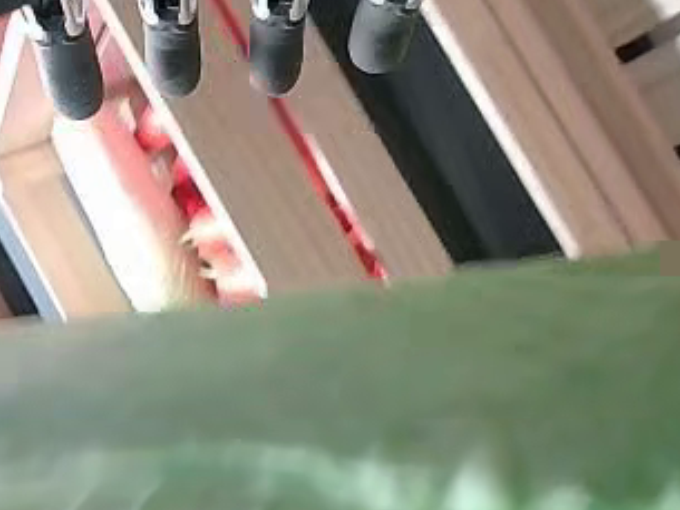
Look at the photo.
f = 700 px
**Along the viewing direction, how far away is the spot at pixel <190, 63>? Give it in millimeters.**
189 millimeters.

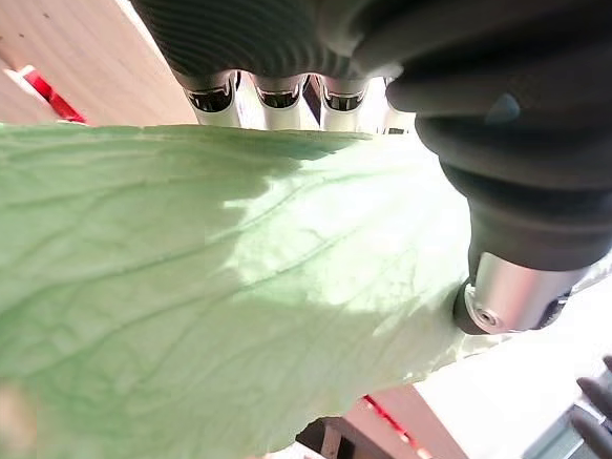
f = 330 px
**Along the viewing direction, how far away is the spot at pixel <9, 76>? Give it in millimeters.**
221 millimeters.

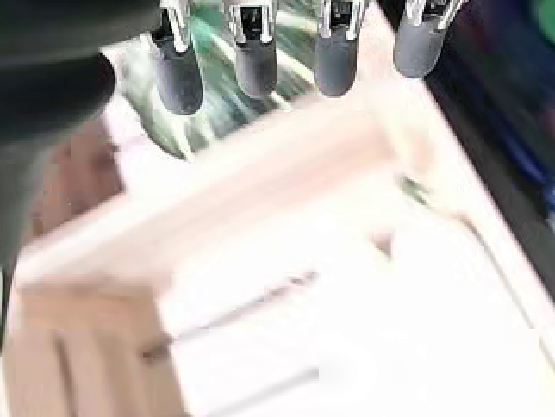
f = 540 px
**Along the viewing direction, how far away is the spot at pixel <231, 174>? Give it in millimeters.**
406 millimeters.

